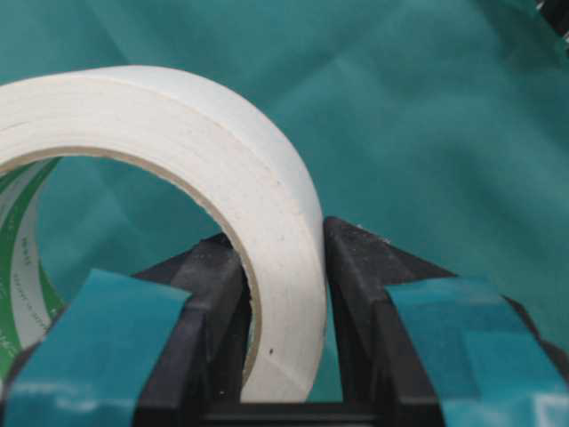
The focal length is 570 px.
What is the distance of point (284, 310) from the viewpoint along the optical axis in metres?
0.124

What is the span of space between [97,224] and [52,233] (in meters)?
0.037

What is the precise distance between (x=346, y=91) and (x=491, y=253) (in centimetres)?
14.0

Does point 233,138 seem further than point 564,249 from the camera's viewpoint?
No

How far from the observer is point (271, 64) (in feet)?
1.288

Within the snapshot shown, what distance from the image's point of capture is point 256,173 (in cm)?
11.5

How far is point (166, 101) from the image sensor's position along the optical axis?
4.40 inches

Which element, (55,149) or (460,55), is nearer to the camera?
(55,149)

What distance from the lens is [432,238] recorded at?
1.200 ft

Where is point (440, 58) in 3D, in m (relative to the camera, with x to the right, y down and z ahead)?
(0.105, -0.096, 0.359)

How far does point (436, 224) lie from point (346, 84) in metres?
0.110

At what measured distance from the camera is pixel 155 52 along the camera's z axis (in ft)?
1.332

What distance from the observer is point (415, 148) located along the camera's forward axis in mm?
366

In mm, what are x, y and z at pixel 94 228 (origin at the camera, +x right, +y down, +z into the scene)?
(-132, 13, 414)

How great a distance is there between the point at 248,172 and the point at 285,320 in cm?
3.4

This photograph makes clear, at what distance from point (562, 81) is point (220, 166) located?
0.957 feet

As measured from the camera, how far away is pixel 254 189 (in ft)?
0.381

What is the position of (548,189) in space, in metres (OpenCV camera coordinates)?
(0.162, -0.012, 0.334)

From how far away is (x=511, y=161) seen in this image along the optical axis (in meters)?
0.344

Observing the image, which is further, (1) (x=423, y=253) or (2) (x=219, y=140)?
(1) (x=423, y=253)
